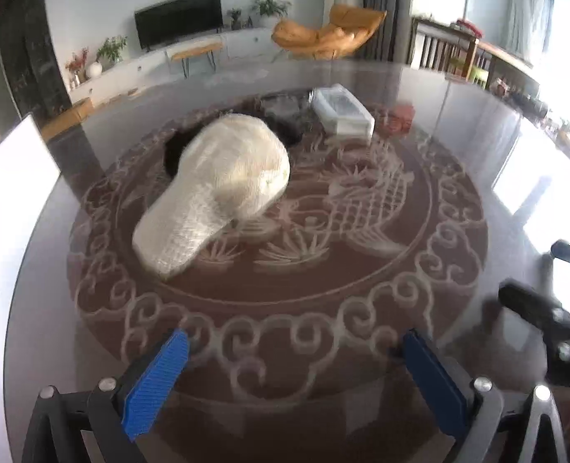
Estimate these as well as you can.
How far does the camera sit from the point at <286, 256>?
12.0 cm.
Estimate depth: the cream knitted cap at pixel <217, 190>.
10.8 cm.
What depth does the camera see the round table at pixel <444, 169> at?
16.4 cm.
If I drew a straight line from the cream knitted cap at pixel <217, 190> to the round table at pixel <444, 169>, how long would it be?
16.4 cm.
